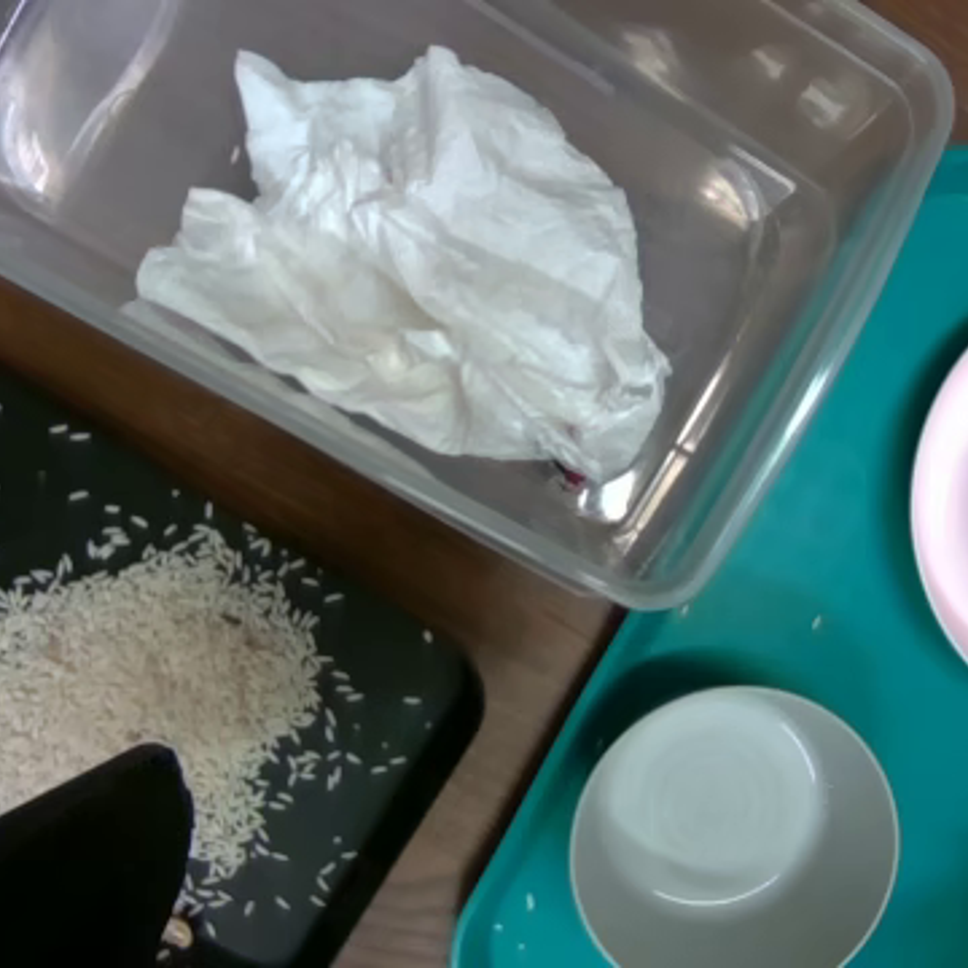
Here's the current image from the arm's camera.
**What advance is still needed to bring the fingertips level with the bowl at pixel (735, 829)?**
19.0 cm

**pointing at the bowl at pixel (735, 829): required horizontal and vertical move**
right: 5.2 cm / down: 21.3 cm

